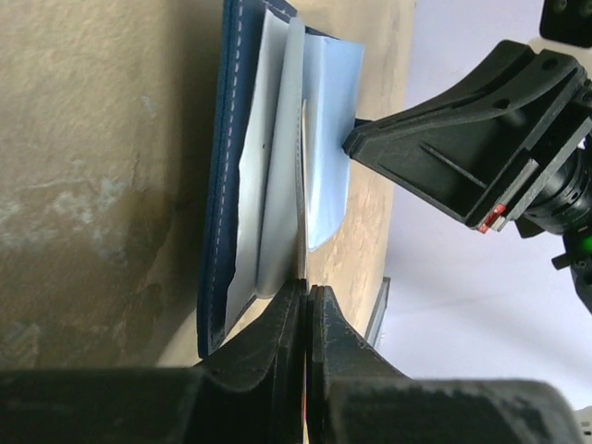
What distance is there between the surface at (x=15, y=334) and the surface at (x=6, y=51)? Estimated: 5.2 cm.
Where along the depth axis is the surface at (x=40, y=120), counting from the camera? Close to 7.8 cm.
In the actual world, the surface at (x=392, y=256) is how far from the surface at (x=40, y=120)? ~71.4 cm
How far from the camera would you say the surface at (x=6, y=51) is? Maybe 7.0 cm.
